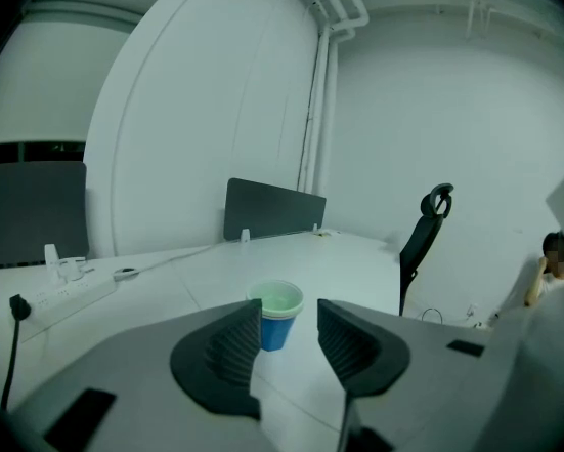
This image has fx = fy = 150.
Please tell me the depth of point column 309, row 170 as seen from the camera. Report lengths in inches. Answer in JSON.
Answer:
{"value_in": 39.3}
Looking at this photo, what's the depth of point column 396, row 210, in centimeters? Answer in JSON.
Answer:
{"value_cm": 97.8}
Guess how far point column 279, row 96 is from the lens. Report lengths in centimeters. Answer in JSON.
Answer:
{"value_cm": 75.6}
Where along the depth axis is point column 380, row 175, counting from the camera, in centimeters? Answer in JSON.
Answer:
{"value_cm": 101.6}
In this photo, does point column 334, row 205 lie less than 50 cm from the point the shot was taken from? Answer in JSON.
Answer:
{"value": false}
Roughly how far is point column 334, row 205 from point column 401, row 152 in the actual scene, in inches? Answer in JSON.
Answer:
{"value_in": 26.7}
